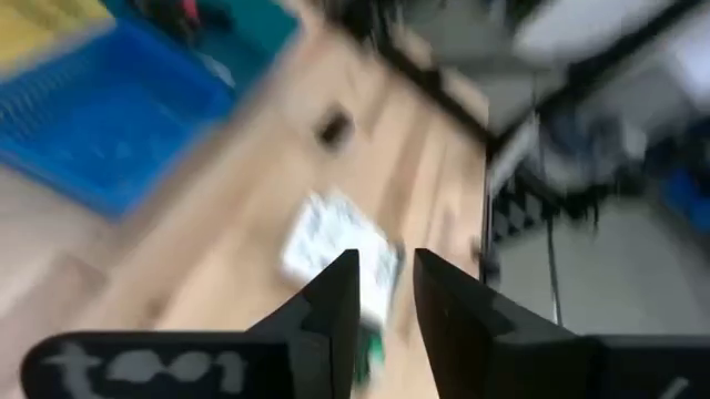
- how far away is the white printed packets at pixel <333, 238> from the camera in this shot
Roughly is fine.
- 14 inches
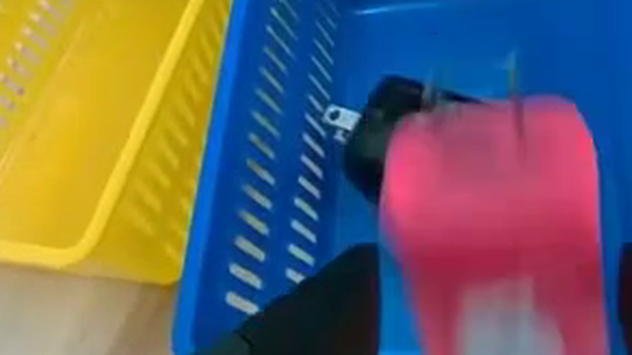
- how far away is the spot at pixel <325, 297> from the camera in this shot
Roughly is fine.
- 3 inches
